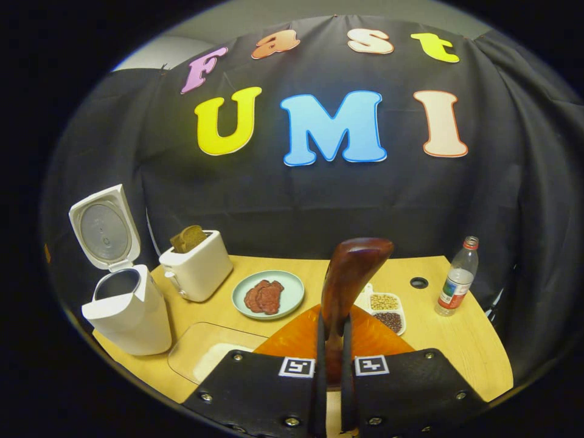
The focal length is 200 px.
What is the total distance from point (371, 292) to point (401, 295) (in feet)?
0.273

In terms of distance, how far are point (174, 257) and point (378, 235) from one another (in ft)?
2.201

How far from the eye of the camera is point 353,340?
3.15 inches

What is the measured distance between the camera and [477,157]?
424 mm

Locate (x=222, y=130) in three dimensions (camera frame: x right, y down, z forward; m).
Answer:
(-0.318, -0.423, 0.724)

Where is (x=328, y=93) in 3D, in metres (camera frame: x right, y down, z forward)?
(0.102, -0.516, 0.560)

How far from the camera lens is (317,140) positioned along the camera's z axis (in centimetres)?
62.2

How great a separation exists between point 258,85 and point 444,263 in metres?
1.054

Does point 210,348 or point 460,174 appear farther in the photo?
point 460,174

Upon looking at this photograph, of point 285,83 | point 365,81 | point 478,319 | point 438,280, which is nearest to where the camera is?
point 478,319

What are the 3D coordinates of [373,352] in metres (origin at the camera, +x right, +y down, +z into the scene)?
(0.035, 0.074, 0.067)

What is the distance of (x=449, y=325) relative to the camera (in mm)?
264

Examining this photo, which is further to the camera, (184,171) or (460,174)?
(184,171)

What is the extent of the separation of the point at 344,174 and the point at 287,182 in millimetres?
208

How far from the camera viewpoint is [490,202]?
41.7 cm

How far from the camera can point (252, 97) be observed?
0.643m

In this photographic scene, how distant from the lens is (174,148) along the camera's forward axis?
81.7 centimetres

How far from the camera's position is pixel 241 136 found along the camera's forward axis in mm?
706

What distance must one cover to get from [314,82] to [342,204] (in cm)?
54.6

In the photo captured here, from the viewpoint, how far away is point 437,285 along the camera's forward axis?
409 mm

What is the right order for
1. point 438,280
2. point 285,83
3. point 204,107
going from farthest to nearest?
point 204,107, point 285,83, point 438,280

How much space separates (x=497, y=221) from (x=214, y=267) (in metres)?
0.985

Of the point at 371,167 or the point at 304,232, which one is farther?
the point at 304,232
